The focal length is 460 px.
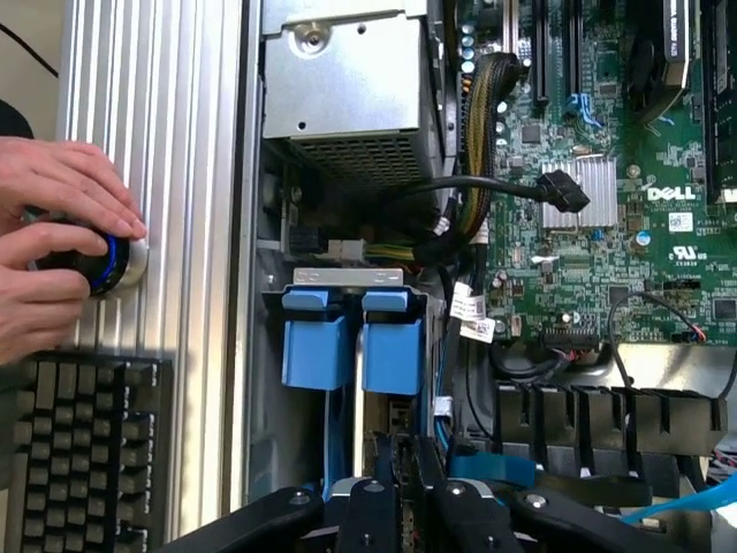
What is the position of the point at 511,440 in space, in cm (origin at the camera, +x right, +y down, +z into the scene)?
(7.1, 7.8, 22.1)

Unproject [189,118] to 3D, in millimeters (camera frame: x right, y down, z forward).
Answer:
(-153, -140, 385)

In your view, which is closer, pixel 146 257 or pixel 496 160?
pixel 496 160

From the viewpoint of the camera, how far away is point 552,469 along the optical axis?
21.2 centimetres

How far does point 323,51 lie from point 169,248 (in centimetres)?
25.8

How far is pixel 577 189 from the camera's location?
23.4 cm

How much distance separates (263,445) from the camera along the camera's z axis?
19.3 cm

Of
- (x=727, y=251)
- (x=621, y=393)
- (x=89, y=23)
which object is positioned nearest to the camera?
(x=621, y=393)

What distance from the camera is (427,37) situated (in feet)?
0.59

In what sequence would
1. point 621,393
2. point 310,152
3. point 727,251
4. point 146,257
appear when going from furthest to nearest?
point 146,257 → point 727,251 → point 621,393 → point 310,152

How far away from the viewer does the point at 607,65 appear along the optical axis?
29.4 centimetres

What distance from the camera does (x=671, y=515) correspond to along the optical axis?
0.20 meters

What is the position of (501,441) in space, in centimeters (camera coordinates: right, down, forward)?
(6.6, 7.9, 22.3)

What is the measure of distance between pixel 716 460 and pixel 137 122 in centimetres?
48.4

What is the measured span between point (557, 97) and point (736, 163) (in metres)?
0.11

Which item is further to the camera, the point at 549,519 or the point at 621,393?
the point at 621,393

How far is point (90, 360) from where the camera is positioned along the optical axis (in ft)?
1.17

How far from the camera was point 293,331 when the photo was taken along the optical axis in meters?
0.18

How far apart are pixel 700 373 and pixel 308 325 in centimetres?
26.2

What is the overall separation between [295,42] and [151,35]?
300 mm

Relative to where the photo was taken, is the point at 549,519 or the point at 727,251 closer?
the point at 549,519

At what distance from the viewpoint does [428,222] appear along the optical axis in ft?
1.01
